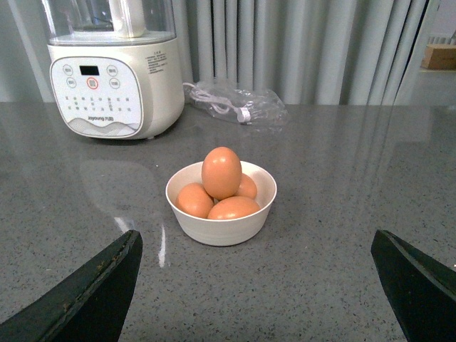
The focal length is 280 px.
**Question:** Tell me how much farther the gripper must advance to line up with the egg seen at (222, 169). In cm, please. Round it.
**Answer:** about 17 centimetres

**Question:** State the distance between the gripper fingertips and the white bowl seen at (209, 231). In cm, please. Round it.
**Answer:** about 17 centimetres

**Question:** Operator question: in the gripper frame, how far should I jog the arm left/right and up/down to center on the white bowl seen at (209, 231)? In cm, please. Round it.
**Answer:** left 3 centimetres, down 11 centimetres

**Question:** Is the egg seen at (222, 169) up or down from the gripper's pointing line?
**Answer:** down

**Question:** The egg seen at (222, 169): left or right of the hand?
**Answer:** left

